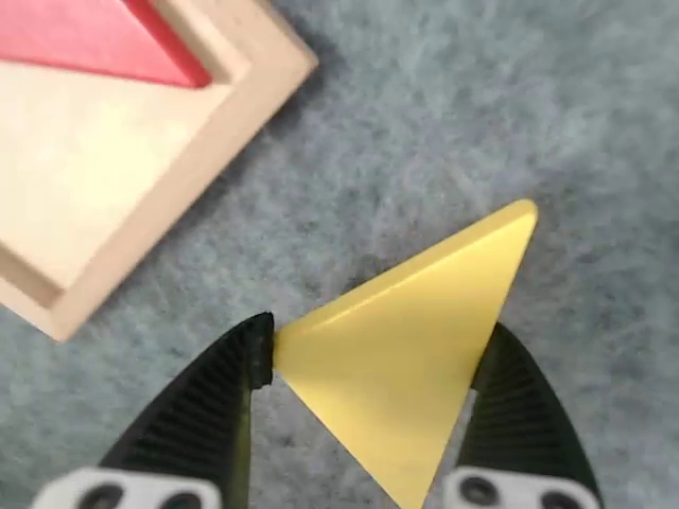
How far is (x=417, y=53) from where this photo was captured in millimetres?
114

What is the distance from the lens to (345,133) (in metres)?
0.125

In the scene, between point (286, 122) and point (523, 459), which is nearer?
point (523, 459)

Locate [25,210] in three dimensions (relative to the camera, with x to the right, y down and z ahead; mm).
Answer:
(-91, -11, 143)

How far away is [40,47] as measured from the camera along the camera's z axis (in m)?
0.112

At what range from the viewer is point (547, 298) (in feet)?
0.476

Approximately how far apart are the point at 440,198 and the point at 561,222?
1.33 inches

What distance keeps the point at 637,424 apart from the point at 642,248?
7.3cm

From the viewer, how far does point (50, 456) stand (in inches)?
7.91

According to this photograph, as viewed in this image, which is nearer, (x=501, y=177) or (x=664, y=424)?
(x=501, y=177)

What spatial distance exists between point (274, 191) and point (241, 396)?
5.9 centimetres

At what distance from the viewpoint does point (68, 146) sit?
132mm

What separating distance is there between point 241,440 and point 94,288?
0.265ft

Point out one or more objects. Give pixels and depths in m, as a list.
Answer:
- yellow triangle (408, 349): 0.120 m

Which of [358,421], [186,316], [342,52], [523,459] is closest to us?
[523,459]

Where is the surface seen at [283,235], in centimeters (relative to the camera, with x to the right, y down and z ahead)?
(-1.5, -0.4, 14.2)

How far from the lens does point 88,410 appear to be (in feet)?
0.613

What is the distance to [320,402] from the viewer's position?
0.132 meters
